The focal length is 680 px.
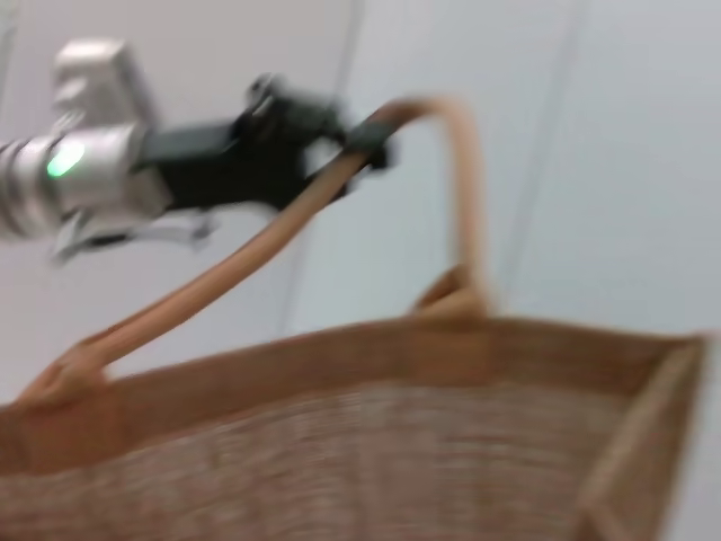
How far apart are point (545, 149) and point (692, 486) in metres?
0.258

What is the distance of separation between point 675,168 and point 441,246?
0.219m

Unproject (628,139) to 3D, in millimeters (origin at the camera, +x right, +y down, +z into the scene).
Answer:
(178, -91, 472)

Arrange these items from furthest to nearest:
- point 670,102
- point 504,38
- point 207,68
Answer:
point 207,68 > point 504,38 > point 670,102

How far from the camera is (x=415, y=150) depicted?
652 millimetres

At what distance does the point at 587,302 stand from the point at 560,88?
0.168 meters

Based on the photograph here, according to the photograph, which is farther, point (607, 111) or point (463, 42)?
point (463, 42)

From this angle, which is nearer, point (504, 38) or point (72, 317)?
point (504, 38)

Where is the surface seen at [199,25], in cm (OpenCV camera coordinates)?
(-17.5, -25.7, 71.7)

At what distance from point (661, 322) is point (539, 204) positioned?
0.442 feet

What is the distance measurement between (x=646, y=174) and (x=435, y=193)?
207mm

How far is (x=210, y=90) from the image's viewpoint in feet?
2.389

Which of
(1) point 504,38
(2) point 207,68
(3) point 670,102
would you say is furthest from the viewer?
(2) point 207,68

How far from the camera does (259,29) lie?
2.400 ft

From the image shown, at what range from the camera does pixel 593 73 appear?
503 millimetres

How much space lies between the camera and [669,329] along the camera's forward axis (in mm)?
429

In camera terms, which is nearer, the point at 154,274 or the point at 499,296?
the point at 499,296

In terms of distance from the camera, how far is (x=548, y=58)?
538 mm

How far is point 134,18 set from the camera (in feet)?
2.297

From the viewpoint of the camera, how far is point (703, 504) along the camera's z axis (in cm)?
39.8

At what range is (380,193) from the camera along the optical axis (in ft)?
2.246

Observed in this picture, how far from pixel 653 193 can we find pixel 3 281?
0.646m

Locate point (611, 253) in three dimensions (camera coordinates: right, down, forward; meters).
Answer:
(0.166, -0.013, 0.470)
